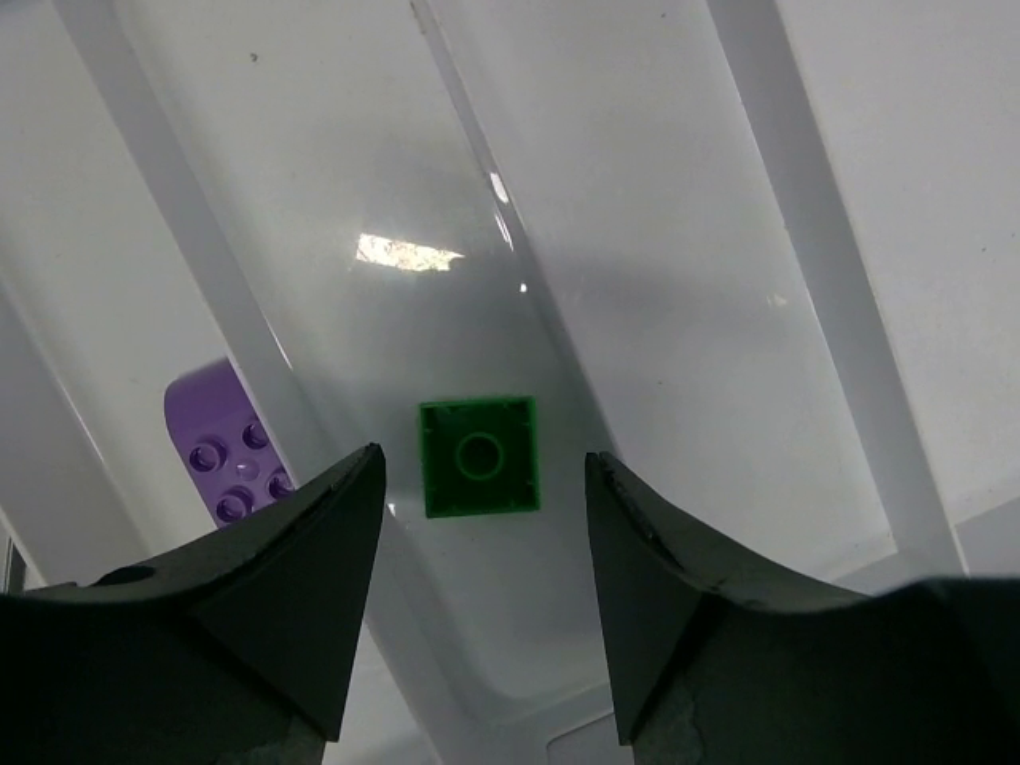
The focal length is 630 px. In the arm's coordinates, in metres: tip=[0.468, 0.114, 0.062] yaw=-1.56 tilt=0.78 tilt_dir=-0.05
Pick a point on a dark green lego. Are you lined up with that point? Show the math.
Dark green lego: at (480, 447)
Spot straight below the gripper: (482, 440)
Gap right in the image ≈ -0.001 m
Gap up in the image ≈ -0.002 m
Image right, in the arm's axes = (cos(yaw), sin(yaw)) = (cos(-1.56), sin(-1.56)) = (0.011, -1.000)
Image up, in the arm's axes = (-sin(yaw), cos(yaw)) = (1.000, 0.011)
Move = gap right × image right + gap up × image up = -0.001 × (0.011, -1.000) + (-0.002) × (1.000, 0.011) = (-0.002, 0.001) m
Target = tip + move = (0.468, 0.114) + (-0.002, 0.001) = (0.466, 0.115) m
Length of the move = √((-0.002)² + 0.001²) = 0.002 m
Lined up (within 0.02 m)? 0.002 < 0.02, so yes
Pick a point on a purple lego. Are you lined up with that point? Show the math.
Purple lego: at (217, 434)
Spot straight below the gripper: (482, 440)
Gap right in the image ≈ -0.074 m
Gap up in the image ≈ 0.001 m
Image right, in the arm's axes = (cos(yaw), sin(yaw)) = (cos(-1.56), sin(-1.56)) = (0.011, -1.000)
Image up, in the arm's axes = (-sin(yaw), cos(yaw)) = (1.000, 0.011)
Move = gap right × image right + gap up × image up = -0.074 × (0.011, -1.000) + 0.001 × (1.000, 0.011) = (0.000, 0.074) m
Target = tip + move = (0.468, 0.114) + (0.000, 0.074) = (0.468, 0.188) m
Length of the move = √(0.000² + 0.074²) = 0.074 m
Lined up (within 0.02 m)? 0.074 ≥ 0.02, so no
